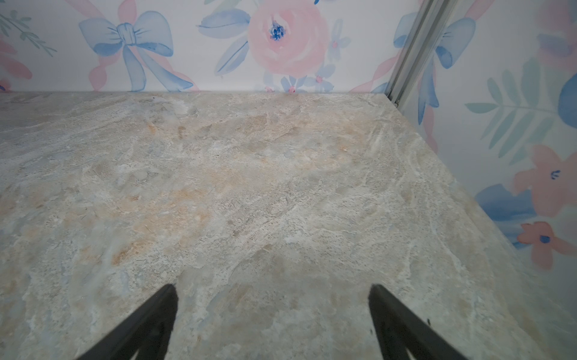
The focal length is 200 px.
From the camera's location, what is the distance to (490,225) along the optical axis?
0.218 meters

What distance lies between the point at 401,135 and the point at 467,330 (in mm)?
241

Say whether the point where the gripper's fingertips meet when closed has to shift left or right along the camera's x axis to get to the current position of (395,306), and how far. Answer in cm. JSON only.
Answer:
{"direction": "right", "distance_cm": 4.5}

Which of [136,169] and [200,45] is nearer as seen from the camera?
[136,169]

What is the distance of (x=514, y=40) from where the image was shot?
0.750ft

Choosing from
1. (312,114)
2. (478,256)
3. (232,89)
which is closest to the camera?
(478,256)

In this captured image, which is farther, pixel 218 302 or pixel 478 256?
pixel 478 256

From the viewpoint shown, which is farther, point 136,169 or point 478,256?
point 136,169

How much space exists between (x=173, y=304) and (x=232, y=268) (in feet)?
0.294

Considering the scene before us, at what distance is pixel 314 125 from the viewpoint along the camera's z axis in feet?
1.055

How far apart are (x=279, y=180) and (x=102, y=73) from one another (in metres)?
0.401

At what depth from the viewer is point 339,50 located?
383 millimetres

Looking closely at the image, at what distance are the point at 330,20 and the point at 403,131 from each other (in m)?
0.218

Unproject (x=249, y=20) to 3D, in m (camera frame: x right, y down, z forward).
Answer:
(-0.045, -0.256, 0.345)

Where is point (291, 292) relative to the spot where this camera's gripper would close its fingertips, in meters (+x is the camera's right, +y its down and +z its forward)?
(0.013, 0.037, 0.073)

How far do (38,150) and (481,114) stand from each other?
1.906 ft

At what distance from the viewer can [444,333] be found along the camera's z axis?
154mm

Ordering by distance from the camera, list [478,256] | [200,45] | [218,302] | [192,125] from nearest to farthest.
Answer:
[218,302], [478,256], [192,125], [200,45]

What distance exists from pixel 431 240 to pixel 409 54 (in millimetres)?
322

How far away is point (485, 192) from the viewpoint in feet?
0.865

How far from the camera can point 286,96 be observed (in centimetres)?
37.5

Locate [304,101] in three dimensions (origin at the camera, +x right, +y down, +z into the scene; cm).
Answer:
(5.3, -13.4, 36.7)

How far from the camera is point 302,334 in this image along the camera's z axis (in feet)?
0.494

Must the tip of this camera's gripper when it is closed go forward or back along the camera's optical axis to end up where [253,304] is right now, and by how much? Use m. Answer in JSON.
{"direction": "forward", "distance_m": 0.067}

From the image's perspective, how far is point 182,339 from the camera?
14.6 centimetres

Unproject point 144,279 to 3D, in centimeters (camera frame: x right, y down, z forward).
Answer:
(-11.1, 7.8, 17.1)

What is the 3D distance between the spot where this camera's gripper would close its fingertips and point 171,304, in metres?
0.047
